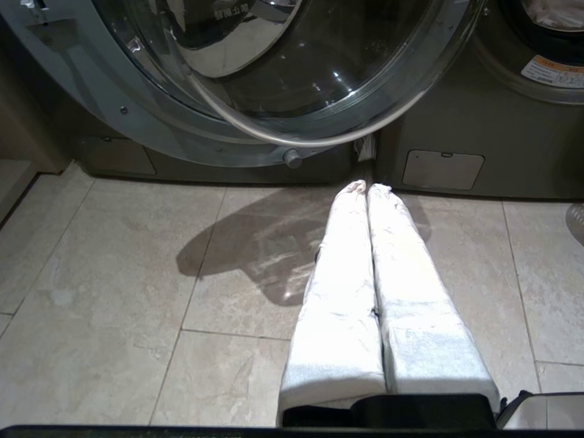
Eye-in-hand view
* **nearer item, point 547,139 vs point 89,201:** point 547,139
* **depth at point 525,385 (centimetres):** 67.2
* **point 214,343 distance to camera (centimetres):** 78.0
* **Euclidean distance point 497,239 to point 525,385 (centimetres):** 32.5
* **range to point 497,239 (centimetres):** 86.5
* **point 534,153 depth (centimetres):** 78.9
